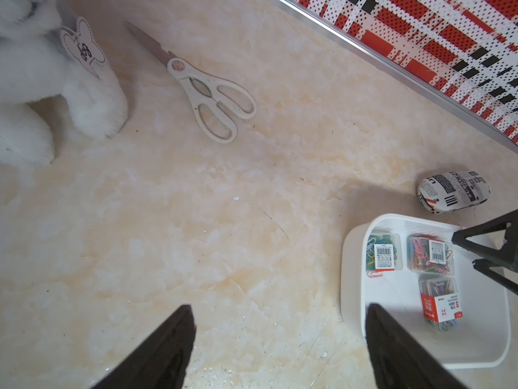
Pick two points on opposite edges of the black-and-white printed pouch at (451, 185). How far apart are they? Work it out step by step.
Real size ≈ 6.6 cm
Endpoints: (449, 172), (456, 210)
Size in pixels = √((456 − 449)² + (210 − 172)²) = 39 px
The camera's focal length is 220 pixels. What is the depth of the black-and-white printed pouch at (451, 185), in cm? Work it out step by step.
Depth = focal length × real size / size in pixels = 220 × 6.6 / 39 = 37.2 cm
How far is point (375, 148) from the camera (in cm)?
37.5
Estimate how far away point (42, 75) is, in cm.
17.4
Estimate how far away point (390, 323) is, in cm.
8.0
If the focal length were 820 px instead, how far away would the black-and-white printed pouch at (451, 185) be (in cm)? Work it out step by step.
Depth = focal length × real size / size in pixels = 820 × 6.6 / 39 = 138.8 cm
